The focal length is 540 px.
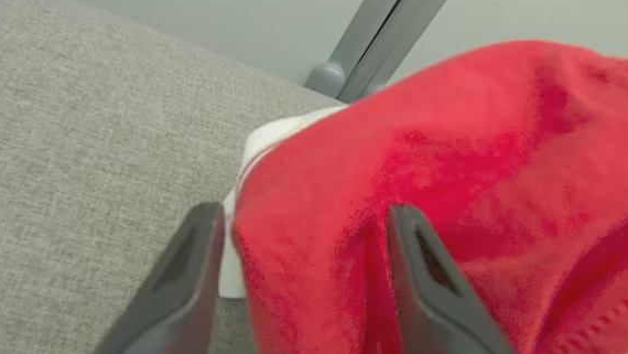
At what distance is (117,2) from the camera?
0.539 metres

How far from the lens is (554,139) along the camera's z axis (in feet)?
0.387

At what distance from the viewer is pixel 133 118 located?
8.09 inches

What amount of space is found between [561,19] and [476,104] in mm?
522

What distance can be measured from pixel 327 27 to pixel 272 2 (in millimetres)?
63

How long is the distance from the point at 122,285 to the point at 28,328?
0.028 meters

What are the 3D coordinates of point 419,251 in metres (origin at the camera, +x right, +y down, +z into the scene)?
(0.018, 0.013, 0.092)

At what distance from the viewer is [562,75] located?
0.119 m

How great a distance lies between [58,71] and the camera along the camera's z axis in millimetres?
206

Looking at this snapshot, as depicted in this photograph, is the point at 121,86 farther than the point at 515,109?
Yes

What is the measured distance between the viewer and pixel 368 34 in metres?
0.577

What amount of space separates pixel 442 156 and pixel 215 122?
132 millimetres

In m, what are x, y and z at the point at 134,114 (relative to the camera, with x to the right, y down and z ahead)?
(-0.070, -0.025, 0.207)

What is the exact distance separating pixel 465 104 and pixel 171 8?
486mm

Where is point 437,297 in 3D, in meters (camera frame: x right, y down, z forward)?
(0.019, 0.018, 0.082)

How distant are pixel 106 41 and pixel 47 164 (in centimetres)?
9.1

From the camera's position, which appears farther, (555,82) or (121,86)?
(121,86)

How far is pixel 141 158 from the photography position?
0.192m

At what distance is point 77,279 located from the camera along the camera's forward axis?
0.148 metres

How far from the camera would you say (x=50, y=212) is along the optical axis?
0.159m
